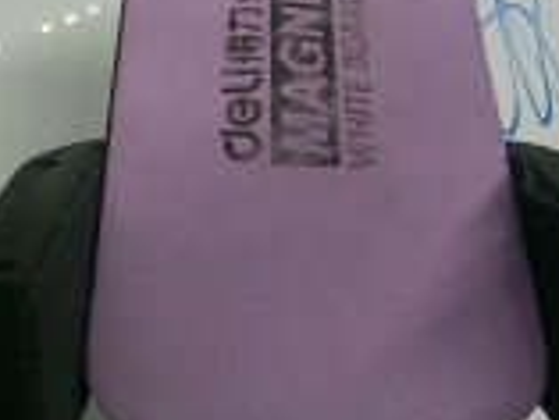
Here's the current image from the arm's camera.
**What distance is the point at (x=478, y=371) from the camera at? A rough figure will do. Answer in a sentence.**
I'd say 8 cm.

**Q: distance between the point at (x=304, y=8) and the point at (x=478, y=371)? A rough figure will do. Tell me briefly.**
About 5 cm.

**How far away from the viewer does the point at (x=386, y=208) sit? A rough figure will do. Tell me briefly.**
Approximately 9 cm.

